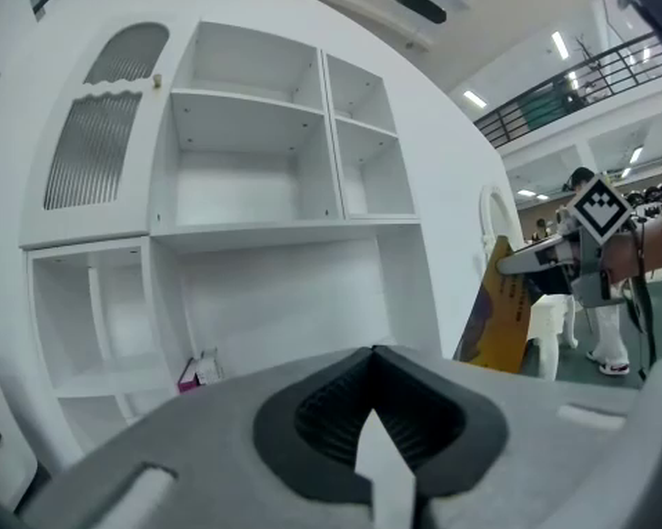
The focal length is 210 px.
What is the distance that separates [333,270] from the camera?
769 mm

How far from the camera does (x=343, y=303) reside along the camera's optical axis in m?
0.77

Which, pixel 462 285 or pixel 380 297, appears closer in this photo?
pixel 380 297

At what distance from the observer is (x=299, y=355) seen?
694 mm

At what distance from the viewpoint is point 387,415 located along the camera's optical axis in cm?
9.4

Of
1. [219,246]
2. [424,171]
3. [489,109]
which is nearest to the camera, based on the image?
[219,246]

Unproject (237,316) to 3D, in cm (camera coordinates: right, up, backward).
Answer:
(-29.2, -16.2, -63.5)

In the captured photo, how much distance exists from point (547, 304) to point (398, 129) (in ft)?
3.85

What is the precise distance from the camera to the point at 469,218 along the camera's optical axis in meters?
1.15

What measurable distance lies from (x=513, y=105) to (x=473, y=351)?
16.397 ft

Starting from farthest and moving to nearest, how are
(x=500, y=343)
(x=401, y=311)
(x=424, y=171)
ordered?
(x=424, y=171)
(x=401, y=311)
(x=500, y=343)

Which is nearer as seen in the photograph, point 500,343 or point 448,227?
point 500,343

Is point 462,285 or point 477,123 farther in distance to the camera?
point 477,123

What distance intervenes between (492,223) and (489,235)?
0.27 meters

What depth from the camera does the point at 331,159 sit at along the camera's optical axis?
0.50 meters

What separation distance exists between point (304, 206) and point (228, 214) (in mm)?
237

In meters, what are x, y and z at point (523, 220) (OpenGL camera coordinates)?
(5.101, 1.136, -4.045)

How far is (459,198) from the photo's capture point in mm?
1131

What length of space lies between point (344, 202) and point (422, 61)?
498.0cm

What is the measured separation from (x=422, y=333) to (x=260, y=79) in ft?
3.69

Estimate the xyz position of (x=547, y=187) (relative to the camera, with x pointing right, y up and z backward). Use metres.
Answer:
(5.368, 1.908, -3.269)

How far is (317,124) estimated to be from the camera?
0.53 meters

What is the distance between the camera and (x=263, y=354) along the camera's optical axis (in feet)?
2.14
